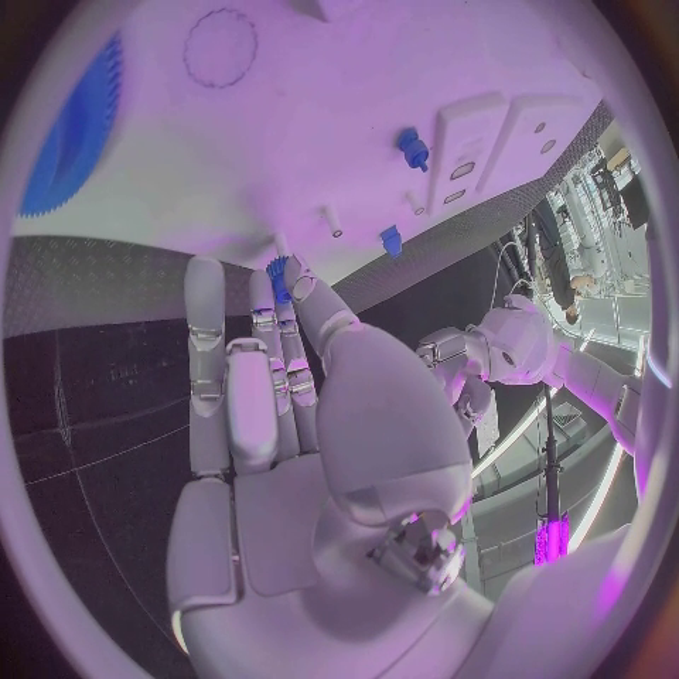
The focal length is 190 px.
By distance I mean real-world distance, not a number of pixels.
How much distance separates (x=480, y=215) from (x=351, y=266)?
0.232 metres

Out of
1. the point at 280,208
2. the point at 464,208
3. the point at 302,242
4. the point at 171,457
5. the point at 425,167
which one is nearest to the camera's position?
the point at 425,167

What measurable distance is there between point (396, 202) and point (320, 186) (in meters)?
0.083

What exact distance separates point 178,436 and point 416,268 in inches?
31.65

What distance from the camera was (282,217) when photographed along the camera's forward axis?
0.376ft

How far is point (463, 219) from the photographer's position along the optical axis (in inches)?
9.10

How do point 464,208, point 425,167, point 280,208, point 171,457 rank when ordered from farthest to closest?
point 171,457, point 464,208, point 280,208, point 425,167

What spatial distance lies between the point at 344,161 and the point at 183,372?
69.0 cm

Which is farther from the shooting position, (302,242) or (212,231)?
(302,242)

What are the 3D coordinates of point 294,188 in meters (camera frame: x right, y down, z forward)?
(-0.022, -0.071, 0.097)

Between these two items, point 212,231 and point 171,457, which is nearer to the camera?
point 212,231

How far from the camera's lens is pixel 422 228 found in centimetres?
21.9

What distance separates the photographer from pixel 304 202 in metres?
0.111

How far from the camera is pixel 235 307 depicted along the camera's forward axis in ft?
0.685

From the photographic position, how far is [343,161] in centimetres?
9.2

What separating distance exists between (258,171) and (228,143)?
2.1 cm

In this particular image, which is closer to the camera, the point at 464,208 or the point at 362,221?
the point at 362,221

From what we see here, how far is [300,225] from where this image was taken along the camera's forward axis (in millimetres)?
131

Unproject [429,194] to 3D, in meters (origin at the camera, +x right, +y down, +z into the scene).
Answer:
(0.090, -0.108, 0.145)

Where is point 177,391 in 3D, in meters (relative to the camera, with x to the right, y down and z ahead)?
(-0.515, 0.138, 0.499)

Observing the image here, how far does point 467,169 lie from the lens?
110 mm

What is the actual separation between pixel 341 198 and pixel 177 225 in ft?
0.347

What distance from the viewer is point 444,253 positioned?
0.384 metres
